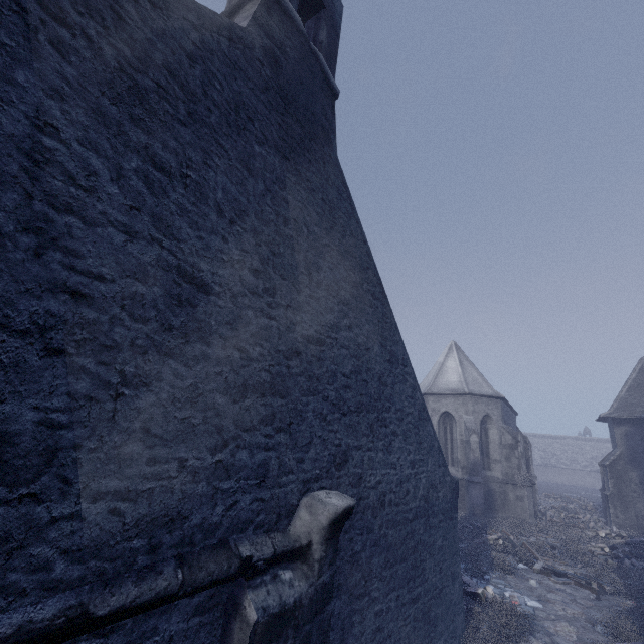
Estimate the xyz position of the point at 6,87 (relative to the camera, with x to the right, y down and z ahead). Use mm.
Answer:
(-1788, -1332, 1825)

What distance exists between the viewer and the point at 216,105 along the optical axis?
3213 millimetres

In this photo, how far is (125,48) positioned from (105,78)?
14.9 inches

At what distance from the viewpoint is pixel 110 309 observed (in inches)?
86.0

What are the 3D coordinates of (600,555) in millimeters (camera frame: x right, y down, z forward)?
(12002, 10092, 13891)

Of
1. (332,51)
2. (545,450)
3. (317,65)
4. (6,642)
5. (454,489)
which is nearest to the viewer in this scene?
(6,642)

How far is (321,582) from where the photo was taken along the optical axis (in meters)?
3.33

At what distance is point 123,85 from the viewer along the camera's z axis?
7.91ft

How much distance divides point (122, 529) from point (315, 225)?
3819 mm

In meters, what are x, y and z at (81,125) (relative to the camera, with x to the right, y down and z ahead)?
(-1.60, -1.31, 2.14)

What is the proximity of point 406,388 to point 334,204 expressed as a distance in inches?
142

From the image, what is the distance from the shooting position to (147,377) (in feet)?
7.73

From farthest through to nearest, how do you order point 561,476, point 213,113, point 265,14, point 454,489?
1. point 561,476
2. point 454,489
3. point 265,14
4. point 213,113

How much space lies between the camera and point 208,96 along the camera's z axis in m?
3.13

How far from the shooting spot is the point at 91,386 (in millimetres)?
2043

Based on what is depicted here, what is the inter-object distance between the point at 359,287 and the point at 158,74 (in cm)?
358

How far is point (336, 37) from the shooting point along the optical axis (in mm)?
6023

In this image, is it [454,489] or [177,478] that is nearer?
[177,478]

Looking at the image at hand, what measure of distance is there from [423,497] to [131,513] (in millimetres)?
5489

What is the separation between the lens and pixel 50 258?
193cm

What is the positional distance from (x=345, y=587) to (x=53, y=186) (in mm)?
5017

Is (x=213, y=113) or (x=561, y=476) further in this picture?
(x=561, y=476)

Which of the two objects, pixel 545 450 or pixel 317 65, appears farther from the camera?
pixel 545 450
